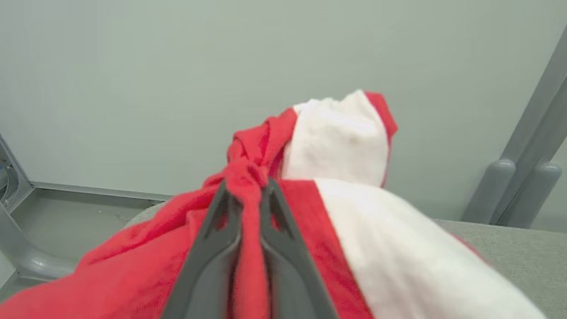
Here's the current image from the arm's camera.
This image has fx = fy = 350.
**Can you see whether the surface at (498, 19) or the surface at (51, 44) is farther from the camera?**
The surface at (51, 44)

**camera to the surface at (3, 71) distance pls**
56.6 centimeters

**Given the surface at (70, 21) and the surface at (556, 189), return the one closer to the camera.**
The surface at (70, 21)

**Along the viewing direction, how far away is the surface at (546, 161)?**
56.6 centimeters

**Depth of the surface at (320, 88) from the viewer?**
52.9 centimeters

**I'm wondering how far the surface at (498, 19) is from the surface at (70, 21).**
59.3 centimeters

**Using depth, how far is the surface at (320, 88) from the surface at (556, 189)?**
41.3 centimeters

